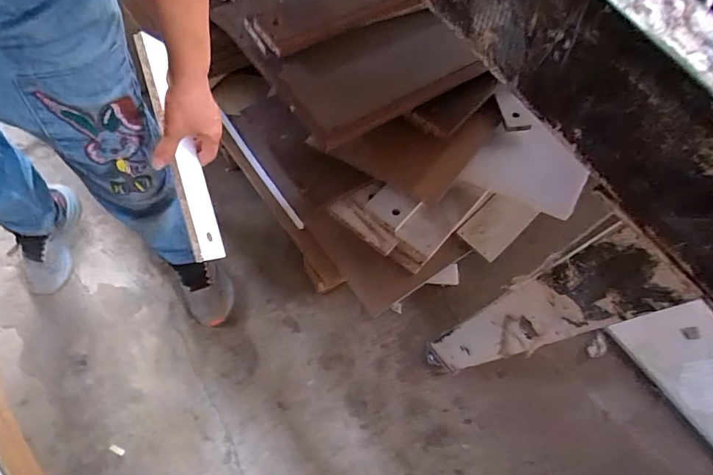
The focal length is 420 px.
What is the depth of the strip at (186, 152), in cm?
55.4
